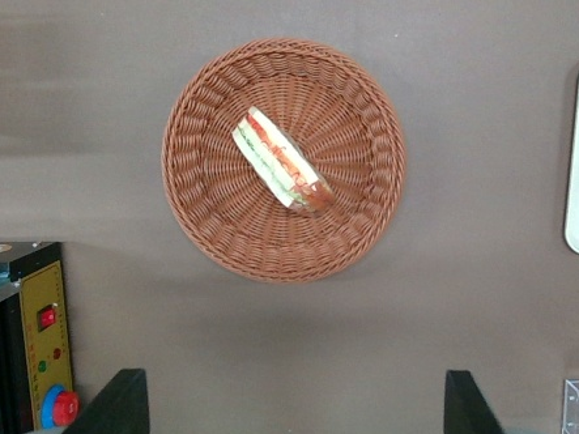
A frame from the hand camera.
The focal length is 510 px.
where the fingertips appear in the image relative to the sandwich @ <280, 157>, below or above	below
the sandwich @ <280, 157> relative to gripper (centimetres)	left by 5 / up by 5 / forward by 41
